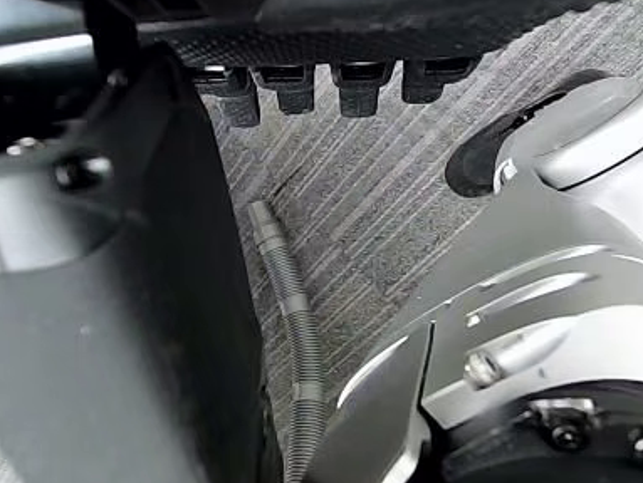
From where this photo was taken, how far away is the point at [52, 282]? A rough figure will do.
5 cm
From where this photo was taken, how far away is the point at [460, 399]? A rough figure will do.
13 cm
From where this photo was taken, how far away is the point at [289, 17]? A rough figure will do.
6 cm
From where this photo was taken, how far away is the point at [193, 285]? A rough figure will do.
6 cm
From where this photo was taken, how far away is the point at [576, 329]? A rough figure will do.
12 cm
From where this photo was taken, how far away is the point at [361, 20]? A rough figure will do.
6 cm
